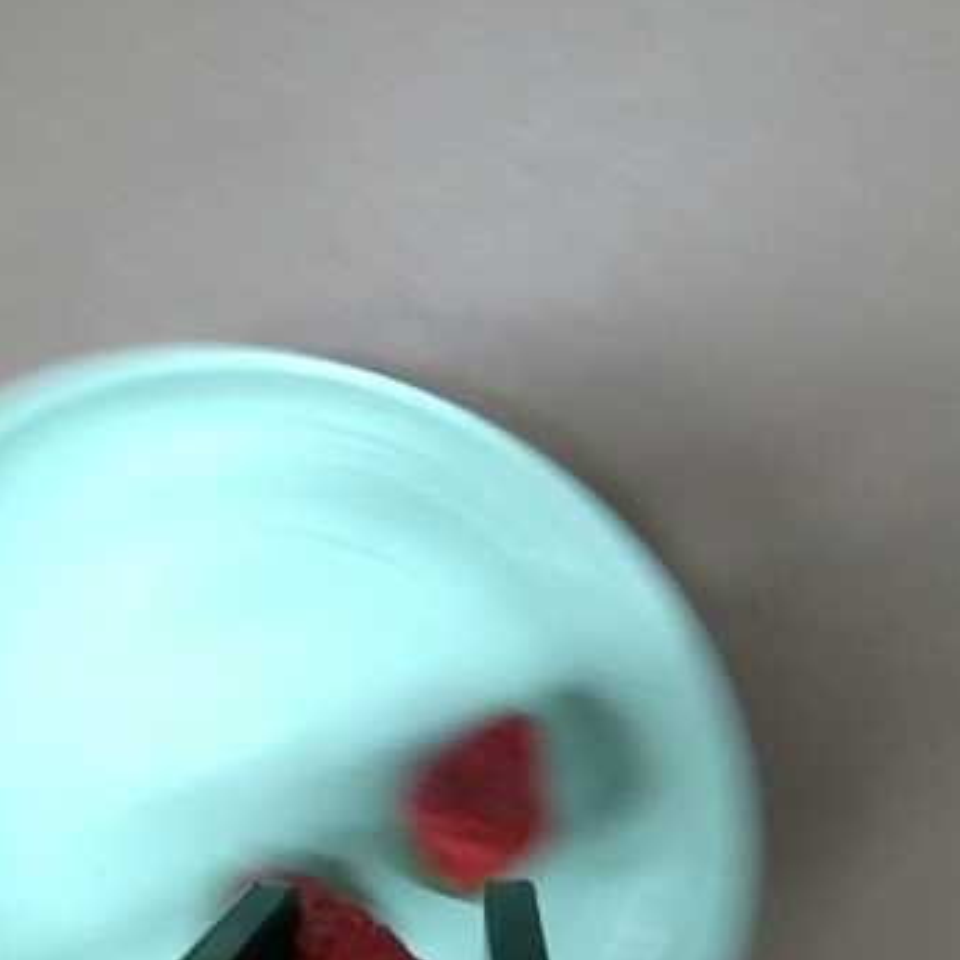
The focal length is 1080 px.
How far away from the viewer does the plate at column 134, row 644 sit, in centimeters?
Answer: The depth is 22.9 centimeters.
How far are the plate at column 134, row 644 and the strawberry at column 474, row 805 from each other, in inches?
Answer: Estimated: 3.1 inches.
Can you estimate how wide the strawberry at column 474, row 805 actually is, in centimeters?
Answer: My estimate is 3.0 centimeters.
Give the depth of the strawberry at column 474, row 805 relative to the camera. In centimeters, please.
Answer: That's 21.0 centimeters.
